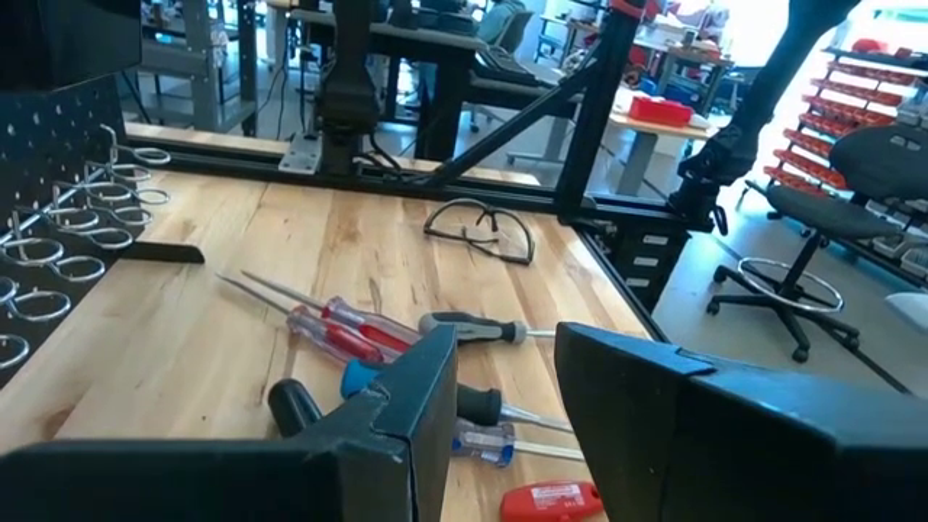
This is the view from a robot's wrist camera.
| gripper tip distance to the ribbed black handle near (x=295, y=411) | 25.5 centimeters |
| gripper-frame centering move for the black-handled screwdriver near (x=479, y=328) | 0.1 centimeters to the left, 15.1 centimeters down |
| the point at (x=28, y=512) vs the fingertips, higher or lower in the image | lower |
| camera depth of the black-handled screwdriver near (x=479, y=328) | 44.2 centimeters |
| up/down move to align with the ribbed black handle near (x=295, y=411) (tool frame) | 14.5 centimeters down |
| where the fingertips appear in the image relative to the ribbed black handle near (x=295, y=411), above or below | above |
